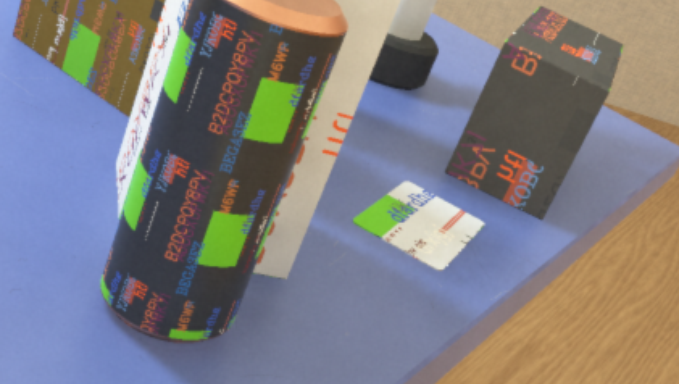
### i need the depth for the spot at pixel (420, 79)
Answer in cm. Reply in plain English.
I'd say 74.4 centimetres.

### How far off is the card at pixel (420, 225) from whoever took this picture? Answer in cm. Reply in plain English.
Looks like 53.8 centimetres.

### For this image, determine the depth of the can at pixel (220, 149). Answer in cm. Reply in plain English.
Around 32.9 centimetres.

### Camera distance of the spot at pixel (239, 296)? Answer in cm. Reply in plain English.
About 37.1 centimetres.

